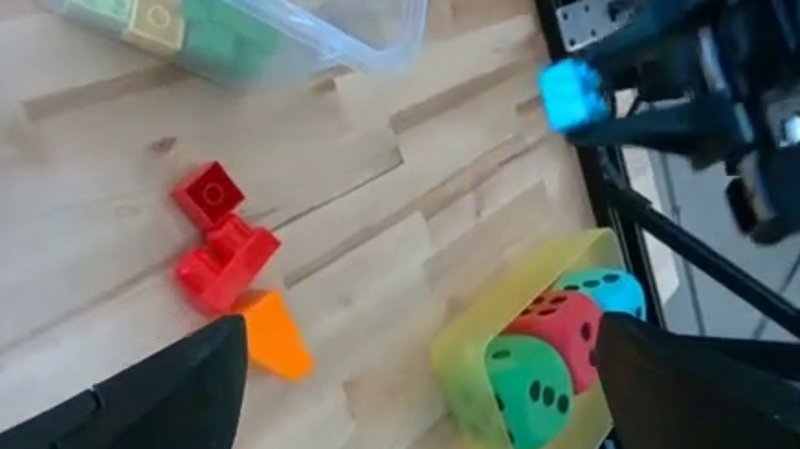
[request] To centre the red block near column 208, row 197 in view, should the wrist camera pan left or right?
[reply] Left.
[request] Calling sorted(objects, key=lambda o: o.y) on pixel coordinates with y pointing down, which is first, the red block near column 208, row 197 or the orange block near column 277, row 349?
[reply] The red block.
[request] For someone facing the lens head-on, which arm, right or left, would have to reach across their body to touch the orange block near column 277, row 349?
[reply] Left.
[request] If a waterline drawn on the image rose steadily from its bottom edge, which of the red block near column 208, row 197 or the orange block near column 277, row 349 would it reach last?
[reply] The red block.
